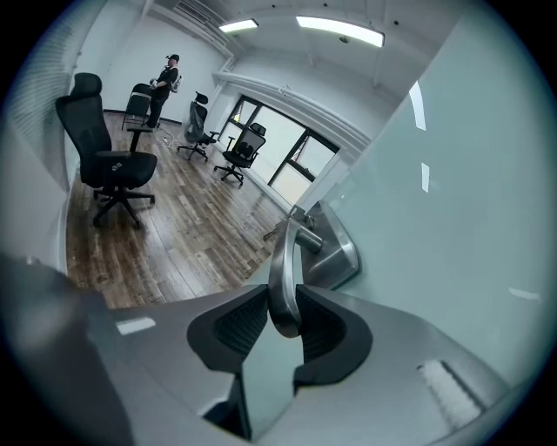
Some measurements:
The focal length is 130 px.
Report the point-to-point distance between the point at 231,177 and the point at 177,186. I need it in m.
The point at 231,177 and the point at 177,186 are 1.20 m apart.

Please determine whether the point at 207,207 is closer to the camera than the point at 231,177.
Yes.

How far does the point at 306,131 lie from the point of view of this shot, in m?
Relative to the camera, the point at 306,131 sits at a depth of 2.46 m.

